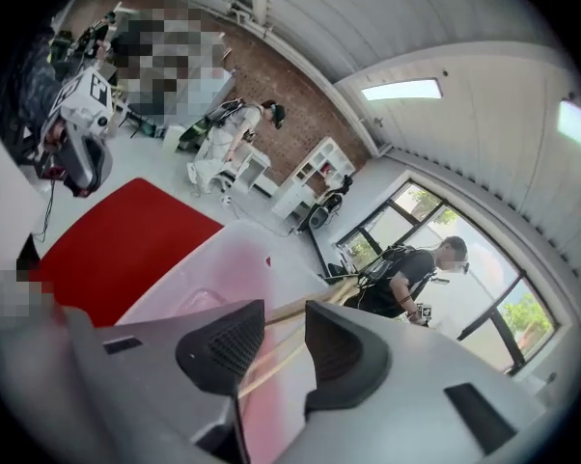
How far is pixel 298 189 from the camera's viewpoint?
3.102m

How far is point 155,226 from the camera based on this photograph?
0.338 meters

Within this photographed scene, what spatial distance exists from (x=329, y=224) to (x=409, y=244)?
191.4 cm

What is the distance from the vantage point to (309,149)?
3244 millimetres

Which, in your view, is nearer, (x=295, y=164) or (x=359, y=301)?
(x=359, y=301)

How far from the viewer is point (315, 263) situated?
3159 mm

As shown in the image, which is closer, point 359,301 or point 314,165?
point 359,301

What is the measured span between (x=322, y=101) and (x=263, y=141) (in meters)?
1.624

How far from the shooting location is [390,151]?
2924 mm

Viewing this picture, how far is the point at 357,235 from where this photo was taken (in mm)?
3326

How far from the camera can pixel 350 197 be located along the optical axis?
3.546m

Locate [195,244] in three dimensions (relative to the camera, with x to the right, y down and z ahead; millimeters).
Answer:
(-300, 40, 413)

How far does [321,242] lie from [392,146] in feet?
9.858

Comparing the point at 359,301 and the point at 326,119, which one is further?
the point at 326,119

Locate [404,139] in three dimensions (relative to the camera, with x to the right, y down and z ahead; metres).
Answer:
(2.322, -1.867, 2.222)

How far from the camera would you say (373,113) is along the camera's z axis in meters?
2.359

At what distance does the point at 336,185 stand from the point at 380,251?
2.024 m

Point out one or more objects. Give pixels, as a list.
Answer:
- container (202,274)
- hangers (338,291)
